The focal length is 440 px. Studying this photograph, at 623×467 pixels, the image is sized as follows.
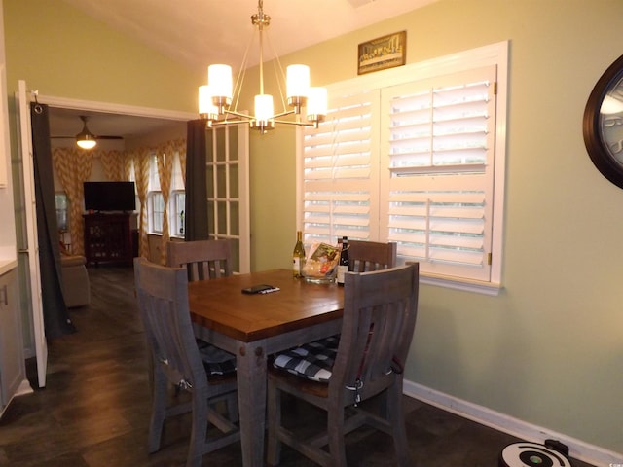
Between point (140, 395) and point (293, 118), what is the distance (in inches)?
91.1

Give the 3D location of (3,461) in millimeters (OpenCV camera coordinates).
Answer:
(-1490, 1104, 2111)

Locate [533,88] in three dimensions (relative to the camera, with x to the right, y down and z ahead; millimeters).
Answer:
(1114, -729, 2186)

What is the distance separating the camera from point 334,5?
111 inches

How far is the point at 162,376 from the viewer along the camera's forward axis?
2121mm

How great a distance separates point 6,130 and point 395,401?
111 inches

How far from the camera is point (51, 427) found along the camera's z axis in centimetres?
242

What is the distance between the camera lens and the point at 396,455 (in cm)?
205

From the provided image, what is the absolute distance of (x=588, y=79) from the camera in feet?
6.58

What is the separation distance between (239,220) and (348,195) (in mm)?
1193

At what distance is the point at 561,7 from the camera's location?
6.79 ft

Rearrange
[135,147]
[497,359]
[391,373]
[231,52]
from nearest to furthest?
[391,373] → [497,359] → [231,52] → [135,147]

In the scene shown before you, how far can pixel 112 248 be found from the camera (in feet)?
26.0

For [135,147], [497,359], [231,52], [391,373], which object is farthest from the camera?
[135,147]

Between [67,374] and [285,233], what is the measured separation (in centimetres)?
191

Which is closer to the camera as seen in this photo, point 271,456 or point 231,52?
point 271,456

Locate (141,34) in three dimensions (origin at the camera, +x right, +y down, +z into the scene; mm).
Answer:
(-1456, -1706, 3740)

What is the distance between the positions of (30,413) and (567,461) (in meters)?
2.81

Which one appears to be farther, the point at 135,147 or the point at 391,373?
the point at 135,147

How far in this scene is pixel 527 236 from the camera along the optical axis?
225cm

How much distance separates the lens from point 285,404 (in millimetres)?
2678

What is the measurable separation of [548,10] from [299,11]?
1.55 metres

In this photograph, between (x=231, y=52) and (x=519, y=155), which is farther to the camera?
(x=231, y=52)
